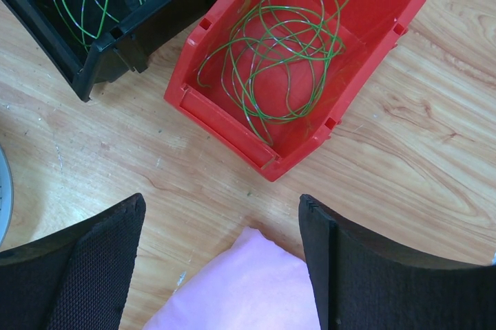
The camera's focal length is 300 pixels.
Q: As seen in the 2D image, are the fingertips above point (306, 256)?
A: yes
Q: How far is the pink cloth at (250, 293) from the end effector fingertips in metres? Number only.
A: 0.141
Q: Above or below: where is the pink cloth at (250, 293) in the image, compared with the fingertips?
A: below
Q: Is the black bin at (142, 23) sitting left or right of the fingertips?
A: left
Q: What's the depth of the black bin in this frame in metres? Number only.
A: 0.203
